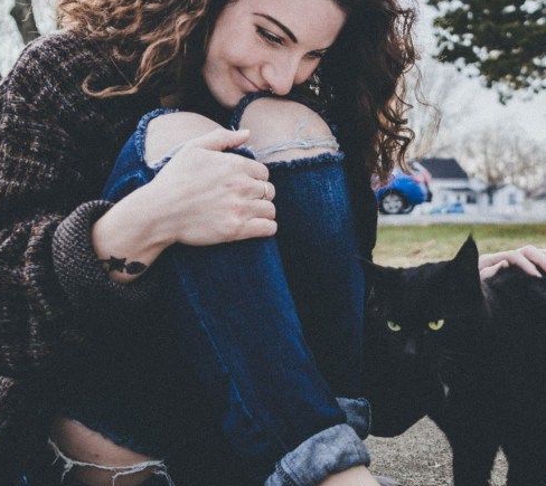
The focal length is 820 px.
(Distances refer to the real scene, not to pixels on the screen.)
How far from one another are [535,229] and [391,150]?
1243 cm

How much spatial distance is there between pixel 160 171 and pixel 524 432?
78cm

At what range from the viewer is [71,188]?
1.47 meters

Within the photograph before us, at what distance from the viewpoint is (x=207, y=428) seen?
1456mm

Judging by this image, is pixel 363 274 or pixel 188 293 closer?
pixel 188 293

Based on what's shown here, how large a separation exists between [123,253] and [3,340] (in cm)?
24

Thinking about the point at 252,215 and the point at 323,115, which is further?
the point at 323,115

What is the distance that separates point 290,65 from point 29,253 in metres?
0.57

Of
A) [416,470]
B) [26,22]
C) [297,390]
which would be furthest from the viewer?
[26,22]

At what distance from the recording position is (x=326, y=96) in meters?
1.80

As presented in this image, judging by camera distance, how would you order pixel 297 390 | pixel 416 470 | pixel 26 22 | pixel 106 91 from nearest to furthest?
pixel 297 390 → pixel 106 91 → pixel 416 470 → pixel 26 22

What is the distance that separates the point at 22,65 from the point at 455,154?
164 feet

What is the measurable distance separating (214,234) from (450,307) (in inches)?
24.9

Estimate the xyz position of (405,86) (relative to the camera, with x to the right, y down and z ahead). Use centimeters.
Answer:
(31, -37, 190)

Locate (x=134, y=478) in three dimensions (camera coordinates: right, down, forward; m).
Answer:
(-0.26, 0.44, 1.53)

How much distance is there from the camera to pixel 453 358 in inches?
62.8

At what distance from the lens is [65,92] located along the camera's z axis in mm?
1502

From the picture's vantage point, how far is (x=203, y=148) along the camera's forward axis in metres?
1.29

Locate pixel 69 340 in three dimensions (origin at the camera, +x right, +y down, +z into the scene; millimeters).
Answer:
(-317, 153, 1296)

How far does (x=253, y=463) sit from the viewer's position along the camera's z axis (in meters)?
1.27

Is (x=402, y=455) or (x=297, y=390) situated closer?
(x=297, y=390)

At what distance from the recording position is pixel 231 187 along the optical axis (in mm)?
1230

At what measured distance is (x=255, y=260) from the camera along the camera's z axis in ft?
4.07
